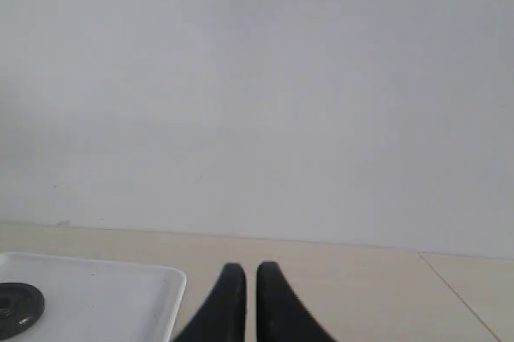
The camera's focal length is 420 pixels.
In the eye-in-hand camera, how far vertically is the white tray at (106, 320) from the gripper's approach line, in centimeters? Answer: 23.7 cm down
Where's the white tray relative to the claw, left or right? Answer: left
Approach-axis distance from fingertips to the white tray, please. Use centimeters. Answer: 28.4 cm
